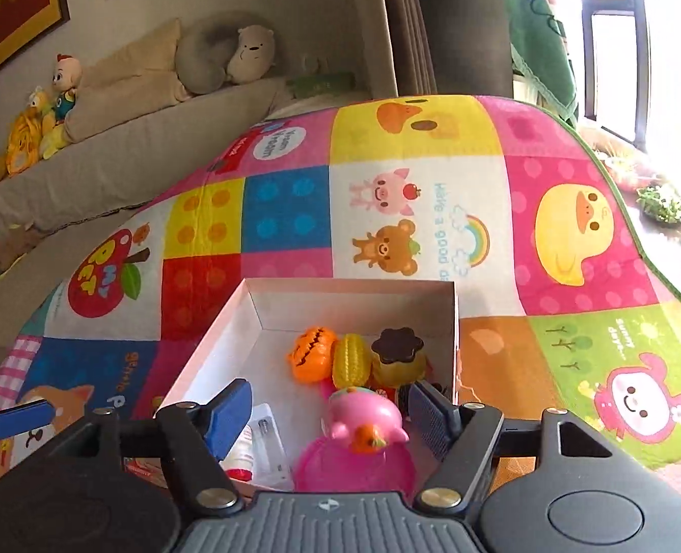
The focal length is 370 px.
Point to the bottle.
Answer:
[243,453]

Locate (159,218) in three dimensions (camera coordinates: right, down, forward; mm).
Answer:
(-232, -77, 445)

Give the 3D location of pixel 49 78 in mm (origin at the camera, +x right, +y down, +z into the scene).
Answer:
(-1170, -832, 1045)

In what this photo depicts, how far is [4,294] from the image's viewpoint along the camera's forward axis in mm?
816

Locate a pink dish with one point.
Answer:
(355,469)

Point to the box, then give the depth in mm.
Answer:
[355, 303], 342 mm

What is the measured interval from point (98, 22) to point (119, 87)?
37.4 centimetres

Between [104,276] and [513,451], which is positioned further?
[104,276]

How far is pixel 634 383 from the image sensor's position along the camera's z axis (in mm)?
279

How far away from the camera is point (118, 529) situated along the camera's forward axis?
4.0cm

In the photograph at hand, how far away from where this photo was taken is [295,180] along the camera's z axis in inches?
16.76

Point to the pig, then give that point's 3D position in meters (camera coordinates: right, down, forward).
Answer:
(365,418), at (0.015, 0.082, 0.210)

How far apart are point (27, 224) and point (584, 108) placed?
3511 mm

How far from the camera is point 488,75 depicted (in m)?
0.80

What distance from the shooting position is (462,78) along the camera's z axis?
0.76 meters

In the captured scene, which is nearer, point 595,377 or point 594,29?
point 595,377

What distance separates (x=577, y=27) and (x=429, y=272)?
3077 millimetres

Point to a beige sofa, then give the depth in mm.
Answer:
(70,166), 1038 mm

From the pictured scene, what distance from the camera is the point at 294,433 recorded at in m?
0.29

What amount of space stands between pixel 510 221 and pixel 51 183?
4.749 ft

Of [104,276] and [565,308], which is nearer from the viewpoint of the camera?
[565,308]

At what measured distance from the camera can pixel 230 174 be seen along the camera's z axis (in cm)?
45.2
